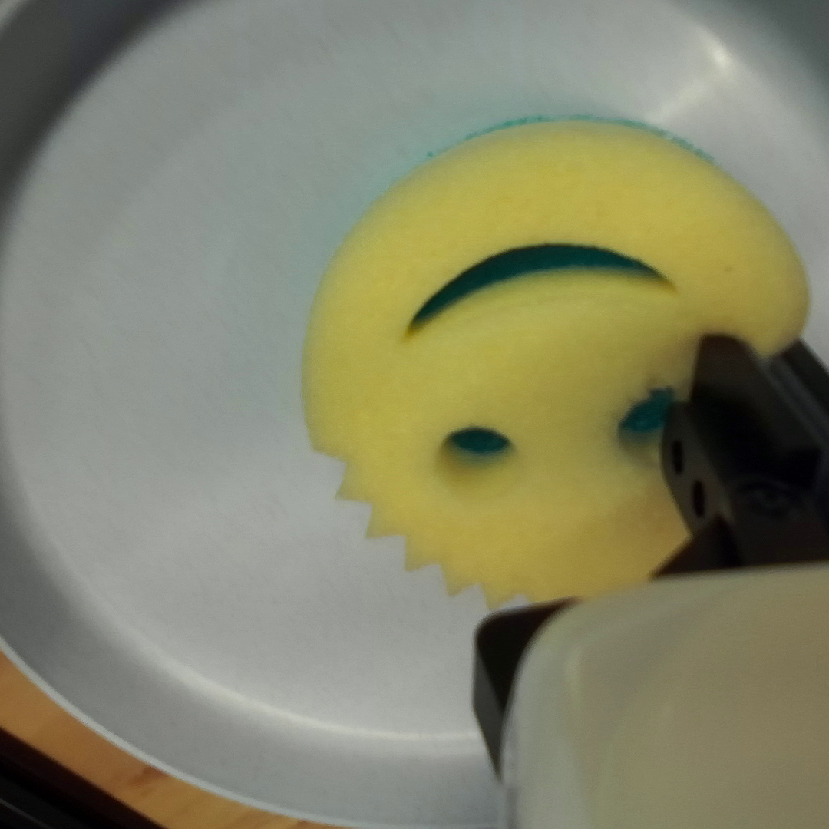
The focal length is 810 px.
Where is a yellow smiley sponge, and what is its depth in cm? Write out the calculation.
Position in the image: (543, 381)
Endpoints: (415, 568), (656, 132)
Size in pixels = √((656 − 415)² + (568 − 132)²) = 498 px
Actual size ≈ 10.0 cm
Distance from the camera = focal length × actual size / size in pixels = 810 × 10.0 / 498 = 16.3 cm
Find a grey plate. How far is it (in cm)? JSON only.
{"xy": [149, 345], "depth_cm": 19.6}
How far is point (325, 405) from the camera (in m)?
0.157
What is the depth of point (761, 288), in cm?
14.2
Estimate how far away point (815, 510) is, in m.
0.109
